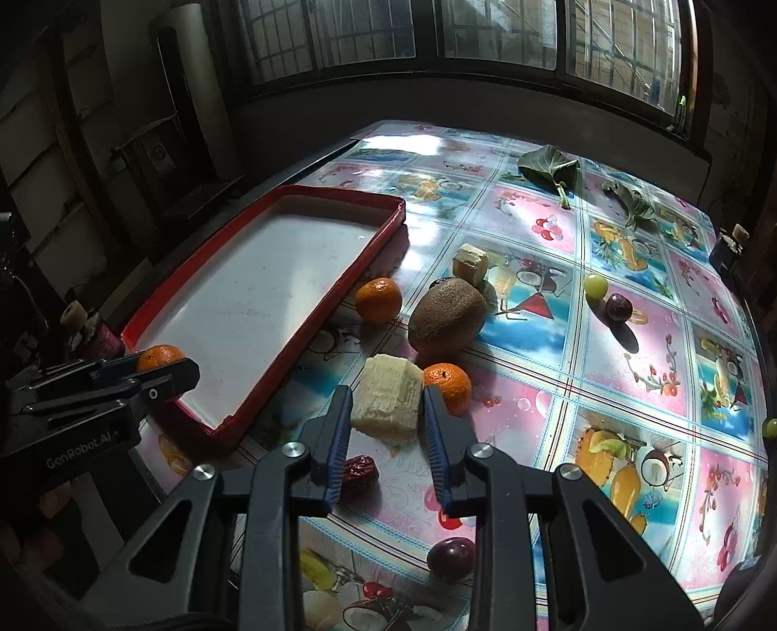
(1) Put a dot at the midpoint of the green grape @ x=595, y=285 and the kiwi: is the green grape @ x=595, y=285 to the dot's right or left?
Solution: Right
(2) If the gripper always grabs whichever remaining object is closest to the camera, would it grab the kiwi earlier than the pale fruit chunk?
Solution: No
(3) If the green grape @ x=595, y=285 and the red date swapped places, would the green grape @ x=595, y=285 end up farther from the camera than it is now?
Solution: No
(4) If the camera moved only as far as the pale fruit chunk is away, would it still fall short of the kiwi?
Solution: Yes
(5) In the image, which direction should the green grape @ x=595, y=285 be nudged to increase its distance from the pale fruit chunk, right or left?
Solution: Right
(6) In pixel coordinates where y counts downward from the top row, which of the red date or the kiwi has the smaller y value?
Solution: The kiwi
